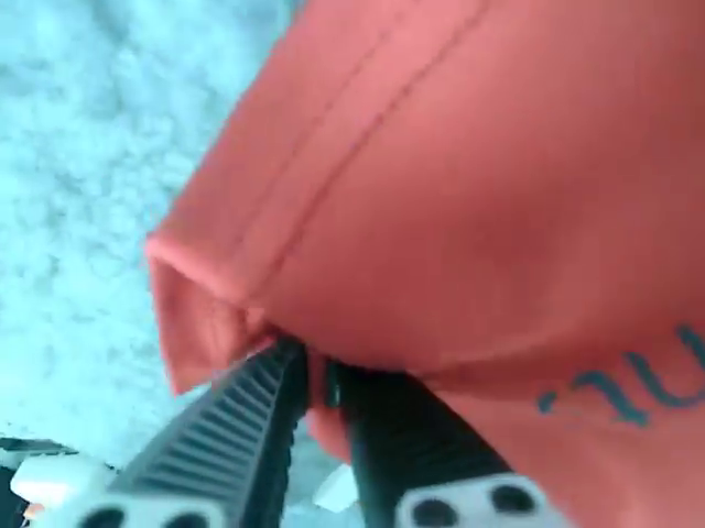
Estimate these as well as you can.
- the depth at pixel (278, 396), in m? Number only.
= 0.104
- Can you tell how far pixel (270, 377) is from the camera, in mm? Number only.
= 109
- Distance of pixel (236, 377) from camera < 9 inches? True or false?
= True.
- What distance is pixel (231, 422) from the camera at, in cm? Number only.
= 9.5
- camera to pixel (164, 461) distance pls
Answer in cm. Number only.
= 8.5
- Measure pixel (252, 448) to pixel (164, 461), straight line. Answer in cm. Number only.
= 1.5
